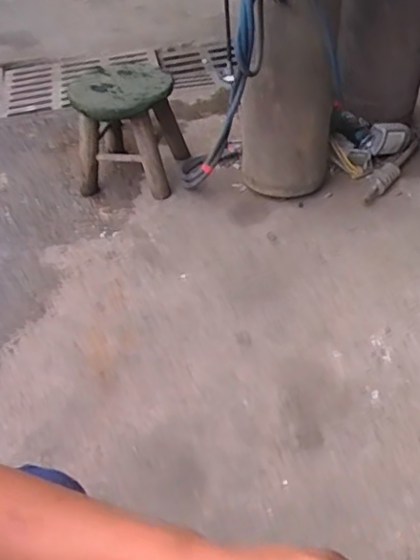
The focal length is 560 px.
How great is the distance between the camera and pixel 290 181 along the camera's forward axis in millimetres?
1384

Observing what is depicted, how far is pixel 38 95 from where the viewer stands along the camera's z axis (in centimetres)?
205.0

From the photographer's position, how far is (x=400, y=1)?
53.59 inches

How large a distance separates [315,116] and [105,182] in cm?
57.6

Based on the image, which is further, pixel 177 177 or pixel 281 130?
pixel 177 177

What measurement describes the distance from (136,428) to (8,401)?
0.250 metres

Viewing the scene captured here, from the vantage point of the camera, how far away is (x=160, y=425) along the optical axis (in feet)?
3.246

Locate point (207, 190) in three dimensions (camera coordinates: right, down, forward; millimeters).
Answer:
(-6, -240, 1503)

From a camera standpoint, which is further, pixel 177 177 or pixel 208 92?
pixel 208 92

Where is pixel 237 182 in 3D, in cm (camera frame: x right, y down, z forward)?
(7.4, -26.5, 152.3)

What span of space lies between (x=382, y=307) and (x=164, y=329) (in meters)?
0.444

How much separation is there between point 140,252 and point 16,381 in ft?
1.357

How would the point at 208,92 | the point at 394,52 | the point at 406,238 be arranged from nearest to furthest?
the point at 406,238 → the point at 394,52 → the point at 208,92

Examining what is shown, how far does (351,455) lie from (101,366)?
0.490 m

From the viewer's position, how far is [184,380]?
106.0 centimetres

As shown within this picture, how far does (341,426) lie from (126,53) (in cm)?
173.2

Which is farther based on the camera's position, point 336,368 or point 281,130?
point 281,130

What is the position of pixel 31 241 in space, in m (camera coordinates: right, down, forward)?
(-0.432, -0.092, 1.378)

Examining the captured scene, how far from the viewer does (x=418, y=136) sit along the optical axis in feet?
5.398

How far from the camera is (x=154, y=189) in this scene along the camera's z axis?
1.457 meters

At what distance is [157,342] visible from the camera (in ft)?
3.675

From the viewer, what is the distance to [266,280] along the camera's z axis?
1.267 meters

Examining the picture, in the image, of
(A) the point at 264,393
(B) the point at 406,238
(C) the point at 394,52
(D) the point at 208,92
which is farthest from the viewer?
(D) the point at 208,92
